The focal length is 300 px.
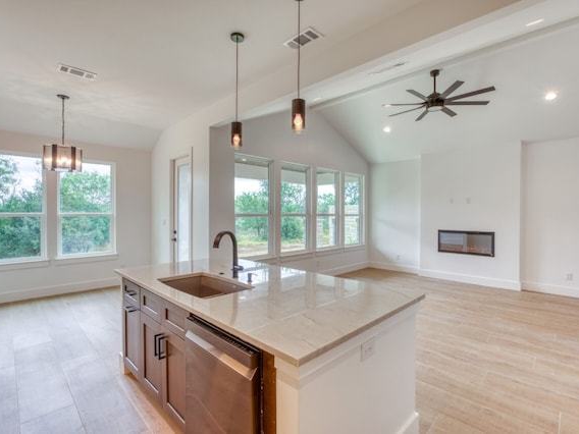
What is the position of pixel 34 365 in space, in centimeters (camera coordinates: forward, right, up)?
(288, -236, -138)

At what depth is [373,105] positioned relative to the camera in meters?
5.37

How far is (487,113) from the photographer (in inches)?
192

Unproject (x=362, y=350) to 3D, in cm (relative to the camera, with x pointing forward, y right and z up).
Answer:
(142, 35, -64)

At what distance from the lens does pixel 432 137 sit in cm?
584

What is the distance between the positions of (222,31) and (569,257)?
626 centimetres

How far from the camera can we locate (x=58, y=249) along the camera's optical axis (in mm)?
5163

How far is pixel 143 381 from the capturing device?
2.27 meters

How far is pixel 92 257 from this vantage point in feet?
17.9

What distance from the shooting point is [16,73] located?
3.43 metres

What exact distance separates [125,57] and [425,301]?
5061mm

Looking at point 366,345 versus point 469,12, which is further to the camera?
point 469,12

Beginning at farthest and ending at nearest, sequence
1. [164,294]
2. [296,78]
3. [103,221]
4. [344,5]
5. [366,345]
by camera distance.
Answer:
1. [103,221]
2. [296,78]
3. [344,5]
4. [164,294]
5. [366,345]

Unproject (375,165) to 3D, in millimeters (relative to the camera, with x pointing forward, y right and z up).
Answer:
(7490, 2175, 1292)

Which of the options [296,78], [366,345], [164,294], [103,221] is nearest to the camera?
[366,345]

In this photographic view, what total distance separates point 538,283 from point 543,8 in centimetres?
514

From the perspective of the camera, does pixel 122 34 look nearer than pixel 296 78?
Yes

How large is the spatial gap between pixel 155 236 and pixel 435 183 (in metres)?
5.85

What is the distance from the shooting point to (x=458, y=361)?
283cm

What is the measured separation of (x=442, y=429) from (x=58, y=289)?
5791mm

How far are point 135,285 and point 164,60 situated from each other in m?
2.30

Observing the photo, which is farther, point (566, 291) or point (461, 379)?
point (566, 291)

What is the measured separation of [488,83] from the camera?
4.28 meters
